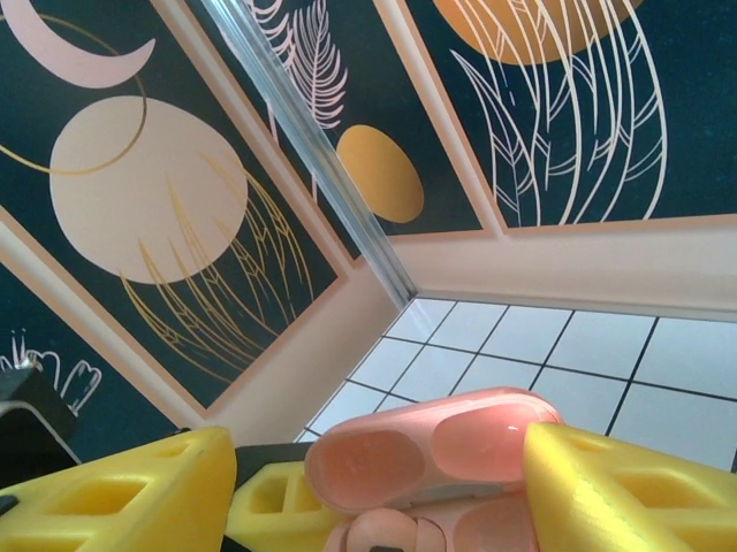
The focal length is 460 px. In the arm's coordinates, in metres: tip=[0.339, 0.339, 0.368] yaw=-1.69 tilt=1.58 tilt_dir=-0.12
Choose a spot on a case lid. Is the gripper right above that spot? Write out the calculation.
Case lid: at (443, 449)
Going straight down, the gripper lands at: (429, 516)
Offset right in the picture ≈ 0.009 m
Offset up in the picture ≈ 0.007 m
Picture right, in the arm's axes = (cos(yaw), sin(yaw)) = (cos(-1.69), sin(-1.69)) = (-0.119, -0.993)
Picture up, in the arm's axes = (-sin(yaw), cos(yaw)) = (0.993, -0.119)
Move = offset right × picture right + offset up × picture up = 0.009 × (-0.119, -0.993) + 0.007 × (0.993, -0.119) = (0.006, -0.010) m
Target = tip + move = (0.339, 0.339) + (0.006, -0.010) = (0.345, 0.329) m
Length of the move = √(0.006² + (-0.010)²) = 0.012 m
Lined up (within 0.02 m)? 0.012 < 0.02, so yes
